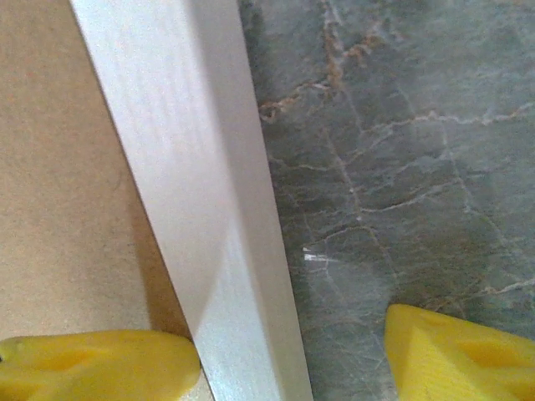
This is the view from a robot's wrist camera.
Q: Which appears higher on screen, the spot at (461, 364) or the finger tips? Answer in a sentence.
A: In the camera image, the finger tips appear higher than the spot at (461, 364).
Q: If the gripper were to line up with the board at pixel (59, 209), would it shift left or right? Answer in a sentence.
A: With the gripper as reference, the board at pixel (59, 209) sits to the left.
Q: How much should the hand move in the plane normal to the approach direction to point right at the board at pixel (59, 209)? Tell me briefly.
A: Go 5.7 centimeters to the left and 3.2 centimeters up.
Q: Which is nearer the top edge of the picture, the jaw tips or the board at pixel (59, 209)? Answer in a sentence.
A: The board at pixel (59, 209) is nearer the top of the picture than the jaw tips.
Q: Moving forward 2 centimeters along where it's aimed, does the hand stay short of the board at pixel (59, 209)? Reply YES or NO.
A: NO
